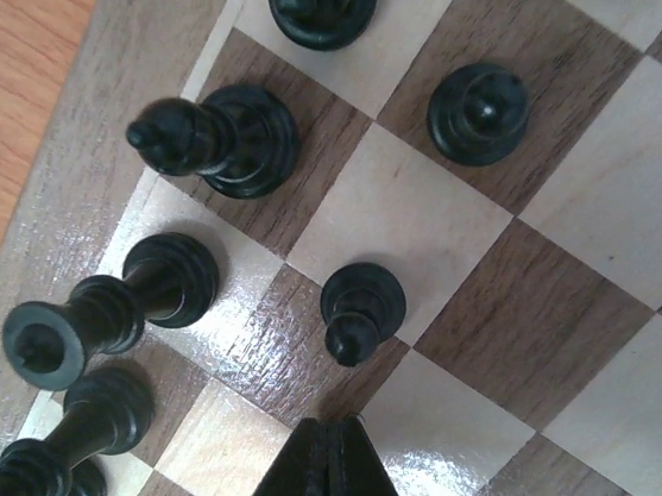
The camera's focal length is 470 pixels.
Operator question: how far should I jog the arm left/right and up/down to center on the black pawn @ [363, 296]? Use metres. Round it.
0.00 to the right, then 0.04 up

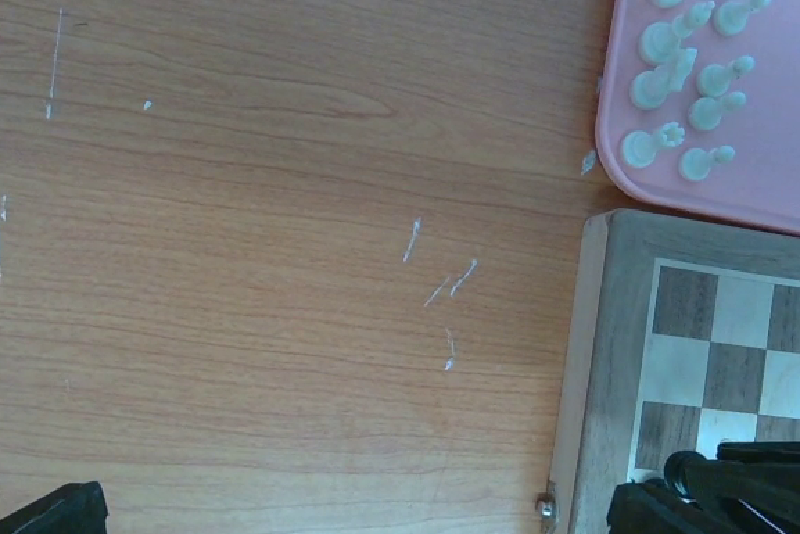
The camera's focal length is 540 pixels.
Operator question: how far should I jog the arm left/right and up/down to center on the pink tray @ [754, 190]? Use metres. Round it.
0.20 to the right, then 0.02 up

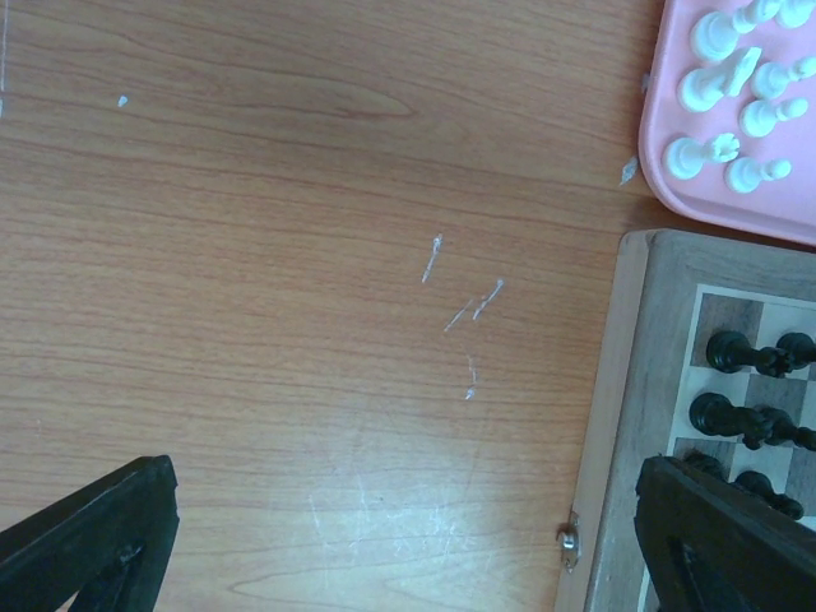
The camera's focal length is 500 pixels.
Operator question: how far should I jog the arm left/right and up/down to center on the pink tray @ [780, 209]? Use metres. Round it.
0.17 to the right, then 0.02 up

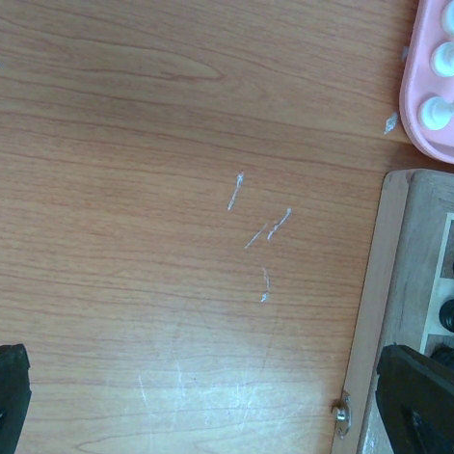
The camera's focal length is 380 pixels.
Operator question: how far should I jog the arm left/right and up/down to center on the pink tray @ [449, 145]? Use metres. Round it.
0.14 to the right, then 0.03 up

